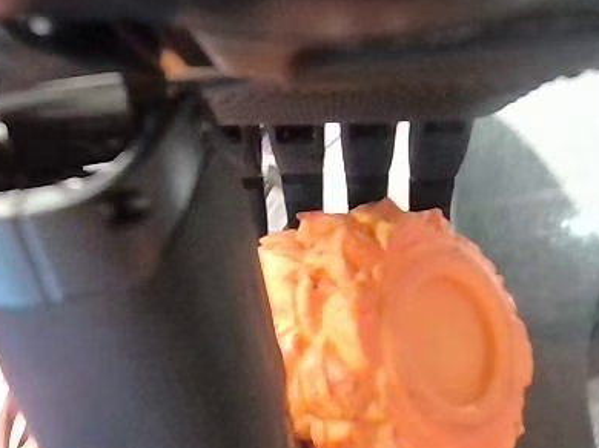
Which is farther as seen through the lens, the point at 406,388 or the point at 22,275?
the point at 406,388

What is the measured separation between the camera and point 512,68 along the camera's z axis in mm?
61

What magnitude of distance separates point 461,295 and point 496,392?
0.076 ft

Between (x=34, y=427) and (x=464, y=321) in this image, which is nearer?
(x=34, y=427)

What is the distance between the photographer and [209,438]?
63mm

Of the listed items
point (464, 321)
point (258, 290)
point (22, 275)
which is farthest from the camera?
point (464, 321)

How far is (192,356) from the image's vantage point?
59mm

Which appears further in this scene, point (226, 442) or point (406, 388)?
point (406, 388)

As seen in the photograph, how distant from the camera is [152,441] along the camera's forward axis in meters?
0.063

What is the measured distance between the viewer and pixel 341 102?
7.0 centimetres

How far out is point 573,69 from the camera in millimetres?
60

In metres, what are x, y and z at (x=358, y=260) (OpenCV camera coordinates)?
(0.013, 0.008, 0.101)

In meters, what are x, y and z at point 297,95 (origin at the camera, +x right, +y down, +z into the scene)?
(0.000, -0.018, 0.068)

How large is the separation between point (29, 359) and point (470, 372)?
0.084m

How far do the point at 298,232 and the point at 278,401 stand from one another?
0.048m

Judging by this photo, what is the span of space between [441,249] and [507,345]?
27 mm

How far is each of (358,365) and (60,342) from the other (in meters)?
0.053

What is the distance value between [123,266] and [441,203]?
4.21 inches

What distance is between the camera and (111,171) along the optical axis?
46 mm

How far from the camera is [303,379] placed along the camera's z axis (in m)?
0.087

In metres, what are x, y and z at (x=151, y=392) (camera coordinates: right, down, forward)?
(-0.019, 0.022, 0.059)

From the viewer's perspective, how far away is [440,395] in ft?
0.305

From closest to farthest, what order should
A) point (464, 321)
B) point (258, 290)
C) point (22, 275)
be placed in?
point (22, 275)
point (258, 290)
point (464, 321)
